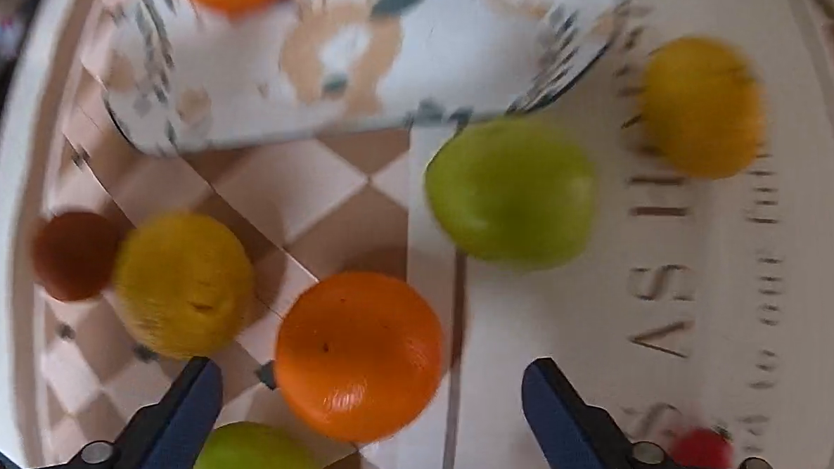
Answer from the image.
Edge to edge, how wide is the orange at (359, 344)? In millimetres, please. 57 mm.
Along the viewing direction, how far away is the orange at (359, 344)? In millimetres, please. 136 mm.
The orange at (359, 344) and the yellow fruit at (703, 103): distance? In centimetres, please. 14.5 cm.
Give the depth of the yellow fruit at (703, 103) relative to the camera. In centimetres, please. 11.0 cm.
